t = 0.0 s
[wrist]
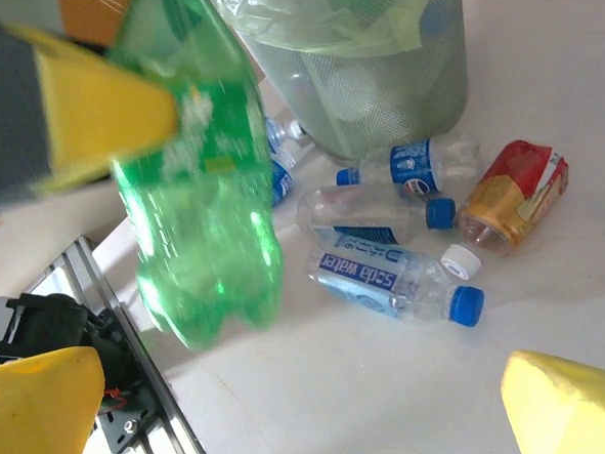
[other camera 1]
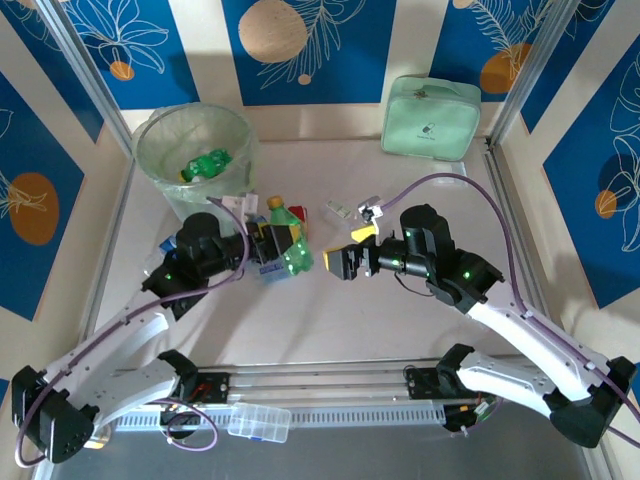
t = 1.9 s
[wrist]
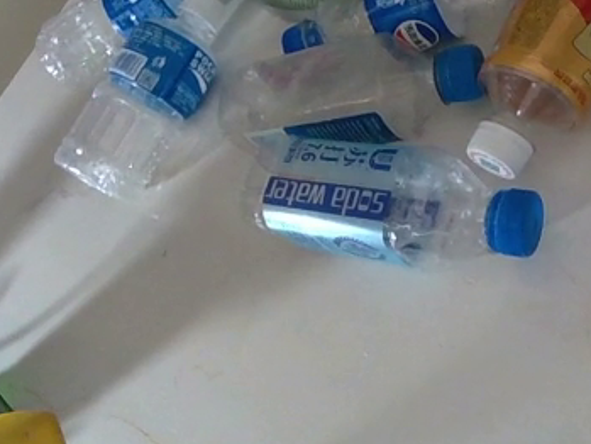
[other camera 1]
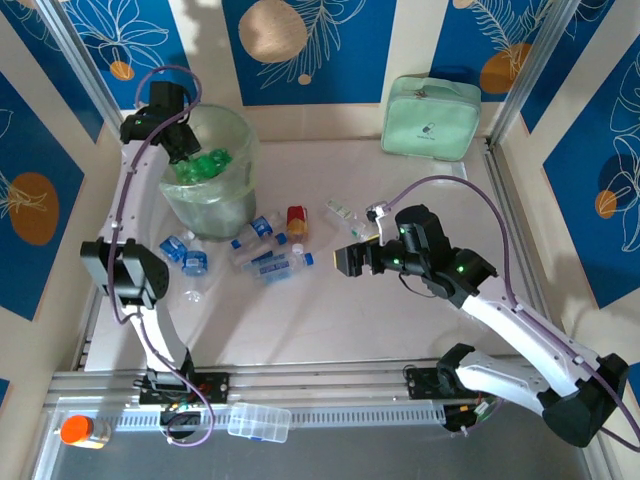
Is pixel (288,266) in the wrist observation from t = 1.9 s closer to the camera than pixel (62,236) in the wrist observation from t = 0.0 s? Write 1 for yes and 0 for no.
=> 1
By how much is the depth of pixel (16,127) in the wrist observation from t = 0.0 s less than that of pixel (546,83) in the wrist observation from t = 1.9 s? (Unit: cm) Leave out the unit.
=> 18.5
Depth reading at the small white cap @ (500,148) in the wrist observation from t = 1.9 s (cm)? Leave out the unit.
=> 31.8
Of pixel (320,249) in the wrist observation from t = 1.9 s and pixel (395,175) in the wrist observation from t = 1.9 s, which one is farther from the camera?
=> pixel (320,249) in the wrist observation from t = 1.9 s
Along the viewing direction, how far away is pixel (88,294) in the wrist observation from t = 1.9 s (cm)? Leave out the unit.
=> 50.0
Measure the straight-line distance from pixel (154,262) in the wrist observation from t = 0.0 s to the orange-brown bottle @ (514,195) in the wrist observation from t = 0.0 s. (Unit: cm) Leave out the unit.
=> 30.6
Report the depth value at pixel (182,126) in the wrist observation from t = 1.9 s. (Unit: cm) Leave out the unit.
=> 50.7
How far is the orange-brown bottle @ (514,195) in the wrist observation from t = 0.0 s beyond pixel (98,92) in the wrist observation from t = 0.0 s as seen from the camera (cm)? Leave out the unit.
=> 22.1
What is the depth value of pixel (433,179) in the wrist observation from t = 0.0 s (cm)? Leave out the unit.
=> 40.6
